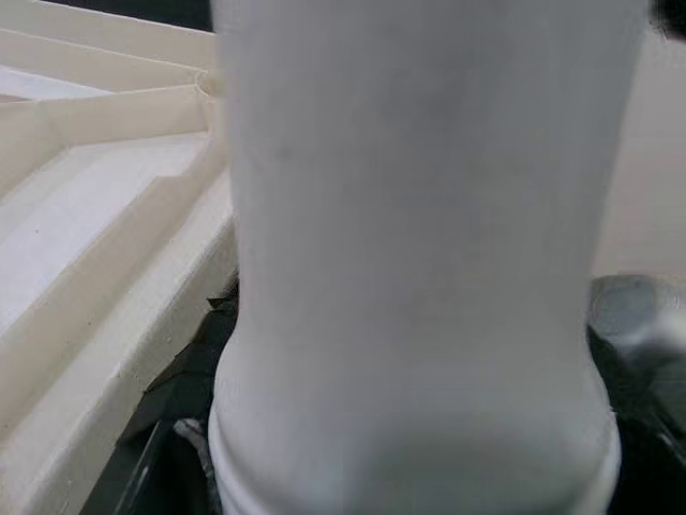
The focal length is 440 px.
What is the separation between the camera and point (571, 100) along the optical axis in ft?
0.18

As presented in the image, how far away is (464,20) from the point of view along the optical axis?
0.158 ft

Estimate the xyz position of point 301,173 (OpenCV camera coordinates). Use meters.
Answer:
(-0.006, -0.011, 0.059)

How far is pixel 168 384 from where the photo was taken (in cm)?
6.4

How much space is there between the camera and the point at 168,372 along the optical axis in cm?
6.7

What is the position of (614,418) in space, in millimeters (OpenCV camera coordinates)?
(38, 24, 63)

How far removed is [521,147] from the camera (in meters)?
0.06

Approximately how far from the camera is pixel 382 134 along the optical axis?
5.3 centimetres

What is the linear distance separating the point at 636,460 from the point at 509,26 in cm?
5.9

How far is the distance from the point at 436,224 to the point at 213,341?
4.2cm

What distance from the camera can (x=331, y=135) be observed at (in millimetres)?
55

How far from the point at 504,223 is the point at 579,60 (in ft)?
0.07

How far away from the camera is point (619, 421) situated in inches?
2.43

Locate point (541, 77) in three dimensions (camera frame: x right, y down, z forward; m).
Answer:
(0.023, -0.021, 0.052)

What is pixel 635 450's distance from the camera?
6.1 centimetres

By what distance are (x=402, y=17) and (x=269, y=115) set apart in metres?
0.02
